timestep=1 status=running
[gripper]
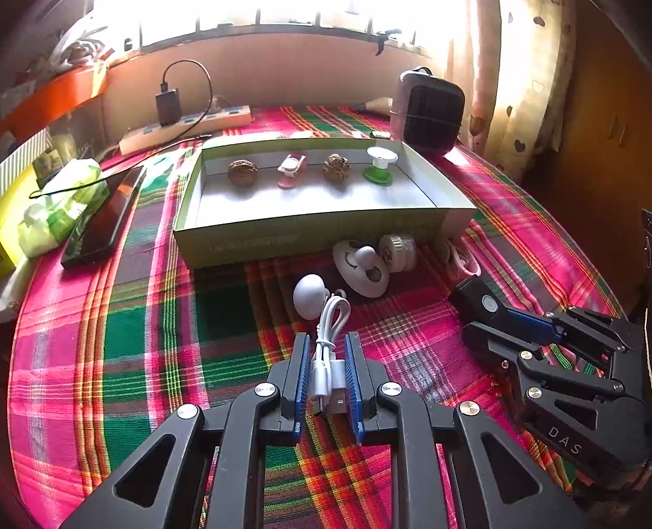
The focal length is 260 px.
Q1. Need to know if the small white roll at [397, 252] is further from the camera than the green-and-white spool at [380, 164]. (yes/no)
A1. No.

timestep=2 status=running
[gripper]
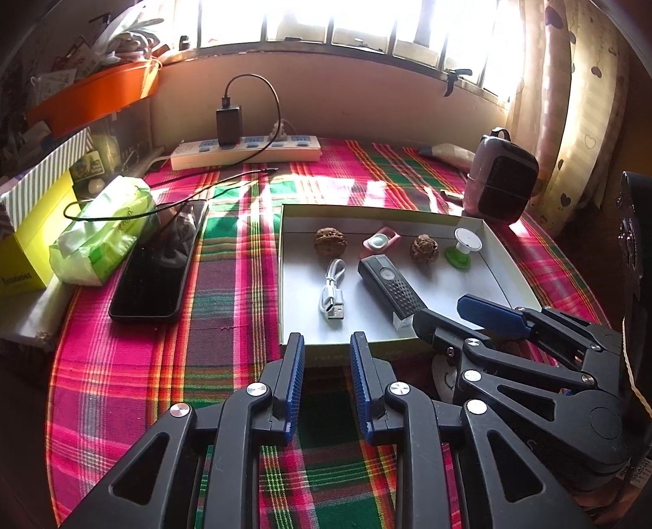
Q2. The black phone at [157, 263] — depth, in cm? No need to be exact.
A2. 20 cm.

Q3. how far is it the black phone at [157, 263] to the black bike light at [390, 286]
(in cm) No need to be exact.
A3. 21 cm.

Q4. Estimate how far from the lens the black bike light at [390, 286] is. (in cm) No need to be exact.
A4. 19 cm.

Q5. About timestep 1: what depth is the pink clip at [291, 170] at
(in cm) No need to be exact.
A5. 23 cm.

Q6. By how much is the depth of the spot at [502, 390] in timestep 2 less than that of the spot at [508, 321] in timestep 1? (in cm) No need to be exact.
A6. 6 cm.

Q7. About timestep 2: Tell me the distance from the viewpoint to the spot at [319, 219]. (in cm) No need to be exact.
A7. 25 cm.

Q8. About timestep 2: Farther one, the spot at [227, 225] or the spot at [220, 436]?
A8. The spot at [227, 225].

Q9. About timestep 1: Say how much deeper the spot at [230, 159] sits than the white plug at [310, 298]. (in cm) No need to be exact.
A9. 11 cm.

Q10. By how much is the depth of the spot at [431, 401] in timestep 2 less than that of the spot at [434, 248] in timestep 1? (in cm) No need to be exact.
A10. 13 cm.

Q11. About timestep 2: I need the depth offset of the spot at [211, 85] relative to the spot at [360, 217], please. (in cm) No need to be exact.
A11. 14 cm.

